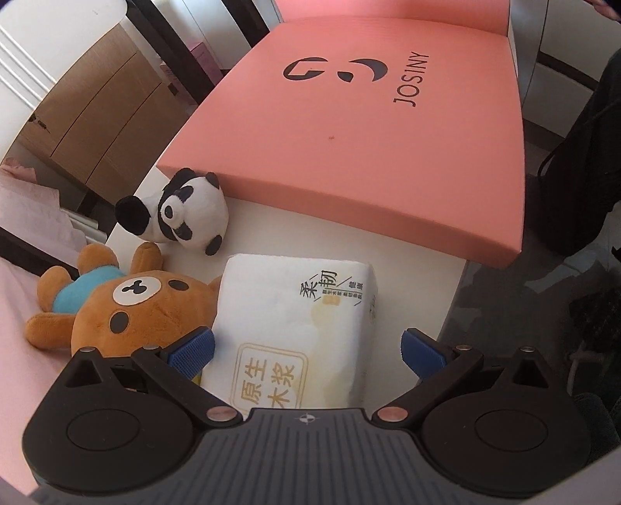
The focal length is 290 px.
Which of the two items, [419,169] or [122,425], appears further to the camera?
[419,169]

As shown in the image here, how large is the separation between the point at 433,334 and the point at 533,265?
0.56m

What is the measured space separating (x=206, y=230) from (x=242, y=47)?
93.0cm

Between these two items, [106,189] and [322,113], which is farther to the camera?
[106,189]

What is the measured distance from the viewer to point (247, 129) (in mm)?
240

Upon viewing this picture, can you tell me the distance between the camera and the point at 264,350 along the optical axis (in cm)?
13.3

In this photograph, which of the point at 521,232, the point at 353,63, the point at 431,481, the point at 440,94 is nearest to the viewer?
the point at 431,481

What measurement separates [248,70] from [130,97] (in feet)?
1.93

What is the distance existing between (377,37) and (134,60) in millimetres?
717

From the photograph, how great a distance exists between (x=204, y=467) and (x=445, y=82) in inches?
11.40

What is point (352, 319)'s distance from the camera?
13.1cm

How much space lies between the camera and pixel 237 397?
0.13m

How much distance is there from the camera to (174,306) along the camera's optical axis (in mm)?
156

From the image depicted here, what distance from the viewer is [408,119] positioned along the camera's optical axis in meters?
0.20

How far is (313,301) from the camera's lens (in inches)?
5.42

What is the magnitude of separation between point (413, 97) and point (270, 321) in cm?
20.6

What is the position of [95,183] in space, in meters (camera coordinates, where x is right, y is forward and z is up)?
(-0.583, 0.626, 0.213)

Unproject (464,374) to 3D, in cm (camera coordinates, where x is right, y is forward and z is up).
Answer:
(4.7, 7.4, -3.4)

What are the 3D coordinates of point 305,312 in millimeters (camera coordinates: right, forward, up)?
(-1, 136, -24)

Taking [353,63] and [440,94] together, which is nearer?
[440,94]

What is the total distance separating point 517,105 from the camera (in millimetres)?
172

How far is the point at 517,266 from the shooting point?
526 mm

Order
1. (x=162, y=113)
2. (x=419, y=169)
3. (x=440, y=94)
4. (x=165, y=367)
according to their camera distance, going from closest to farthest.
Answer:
(x=165, y=367) → (x=419, y=169) → (x=440, y=94) → (x=162, y=113)
